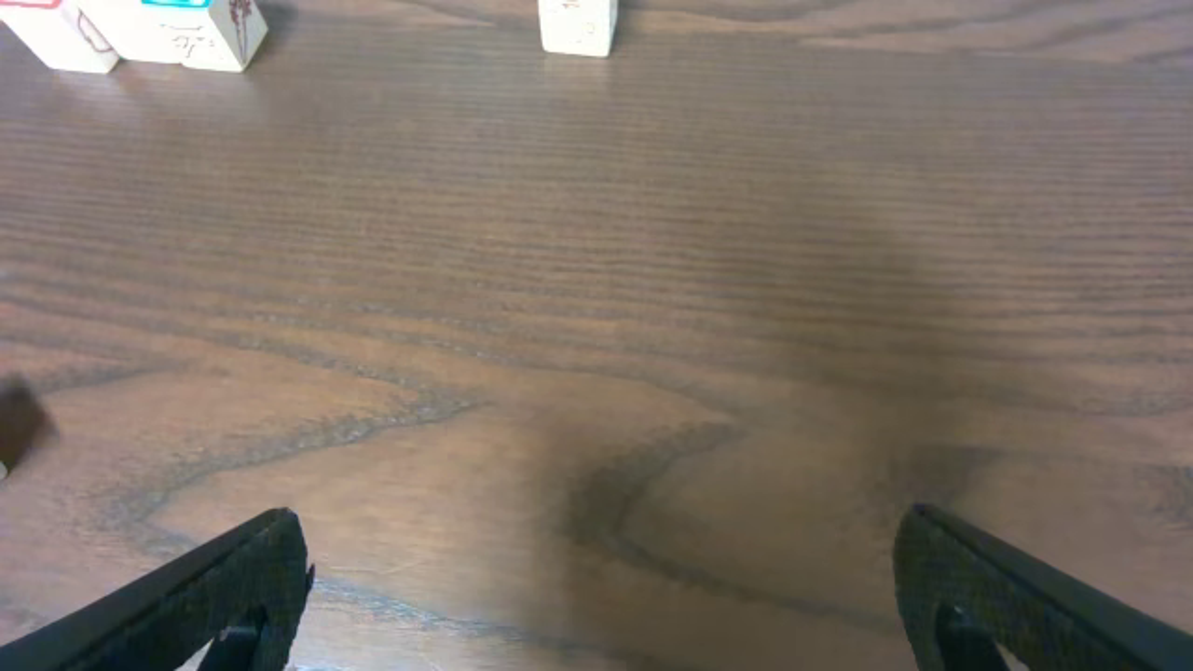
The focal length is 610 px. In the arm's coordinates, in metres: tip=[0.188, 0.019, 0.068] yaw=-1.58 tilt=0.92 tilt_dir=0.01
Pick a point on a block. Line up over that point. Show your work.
Block: at (582, 34)
Going straight down, the gripper lands at: (596, 600)
Error right in the image ≈ -0.007 m
Error up in the image ≈ 0.219 m
Image right, in the arm's axes = (cos(yaw), sin(yaw)) = (cos(-1.58), sin(-1.58)) = (-0.009, -1.000)
Image up, in the arm's axes = (-sin(yaw), cos(yaw)) = (1.000, -0.009)
Move = error right × image right + error up × image up = -0.007 × (-0.009, -1.000) + 0.219 × (1.000, -0.009) = (0.219, 0.005) m
Goal = tip + move = (0.188, 0.019) + (0.219, 0.005) = (0.407, 0.024) m
Length of the move = √(0.219² + 0.005²) = 0.219 m
Lined up to begin with (within 0.02 m)? 0.219 ≥ 0.02, so no
